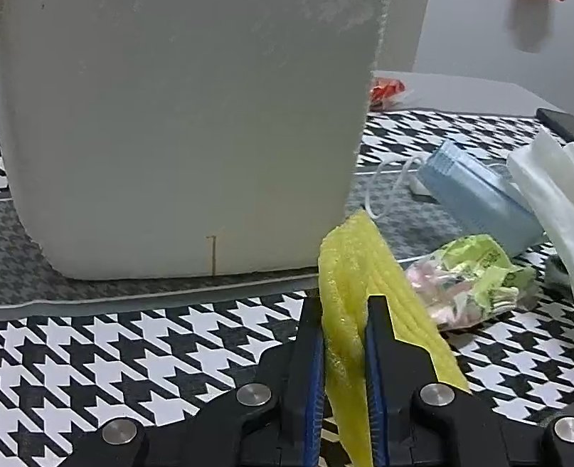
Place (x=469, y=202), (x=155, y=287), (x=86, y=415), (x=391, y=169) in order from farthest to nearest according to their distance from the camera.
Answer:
1. (x=391, y=169)
2. (x=469, y=202)
3. (x=155, y=287)
4. (x=86, y=415)

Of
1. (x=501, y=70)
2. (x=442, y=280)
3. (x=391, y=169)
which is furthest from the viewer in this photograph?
(x=501, y=70)

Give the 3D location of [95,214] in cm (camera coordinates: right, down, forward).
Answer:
(-9.0, -0.7, 19.2)

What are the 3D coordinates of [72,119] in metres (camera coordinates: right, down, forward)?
(-0.090, -0.044, 0.162)

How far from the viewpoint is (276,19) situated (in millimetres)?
156

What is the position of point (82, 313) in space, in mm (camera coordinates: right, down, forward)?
(-103, 41, 201)

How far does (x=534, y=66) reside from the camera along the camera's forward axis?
1.548m

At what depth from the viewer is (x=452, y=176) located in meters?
0.250

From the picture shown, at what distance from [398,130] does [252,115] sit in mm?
281

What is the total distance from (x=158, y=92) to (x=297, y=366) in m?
0.124

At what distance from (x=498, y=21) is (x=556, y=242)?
1.569 metres

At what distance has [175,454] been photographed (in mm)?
71

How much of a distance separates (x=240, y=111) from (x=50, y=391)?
14.8 centimetres

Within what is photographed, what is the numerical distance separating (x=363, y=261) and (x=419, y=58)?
1485mm

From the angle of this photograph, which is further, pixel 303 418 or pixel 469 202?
pixel 469 202

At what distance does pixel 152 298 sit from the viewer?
8.51 inches

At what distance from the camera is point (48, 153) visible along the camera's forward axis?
168 mm

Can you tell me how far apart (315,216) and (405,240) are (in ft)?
0.280

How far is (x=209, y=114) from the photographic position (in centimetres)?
17.5

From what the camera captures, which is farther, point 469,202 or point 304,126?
point 469,202

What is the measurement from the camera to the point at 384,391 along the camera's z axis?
82 mm

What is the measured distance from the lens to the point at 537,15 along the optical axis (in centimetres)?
139.6

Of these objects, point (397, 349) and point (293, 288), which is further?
point (293, 288)
